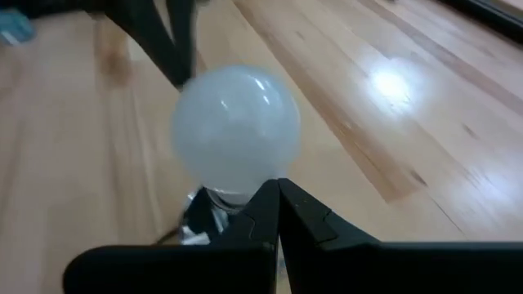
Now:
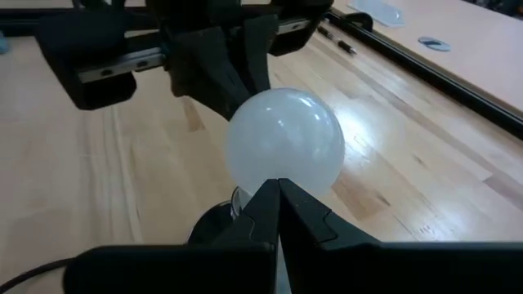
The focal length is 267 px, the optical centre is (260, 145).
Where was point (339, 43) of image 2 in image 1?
out of view
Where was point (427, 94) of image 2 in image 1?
[489, 43]
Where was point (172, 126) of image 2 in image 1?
hidden
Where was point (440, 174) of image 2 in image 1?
[495, 146]
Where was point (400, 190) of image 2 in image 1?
[441, 167]
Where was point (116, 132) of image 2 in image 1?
[136, 113]
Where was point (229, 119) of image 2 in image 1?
moved
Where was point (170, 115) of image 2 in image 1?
hidden
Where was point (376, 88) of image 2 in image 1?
[421, 42]
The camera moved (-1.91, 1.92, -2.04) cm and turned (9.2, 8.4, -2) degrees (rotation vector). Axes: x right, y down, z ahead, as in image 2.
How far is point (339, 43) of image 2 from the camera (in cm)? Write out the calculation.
Same point in image 1: out of view, so can't triangulate
Estimated depth ≈ 56.3 cm
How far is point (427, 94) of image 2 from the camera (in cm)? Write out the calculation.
Same point in image 1: (489, 43)
Lens distortion: small
With the camera's turn undone = (489, 43) rotated by (-9.2, -8.4, 2) degrees = (423, 103)
Shift in y = 103 - 94 = 9 px, too small to triangulate
Estimated depth ≈ 45.4 cm
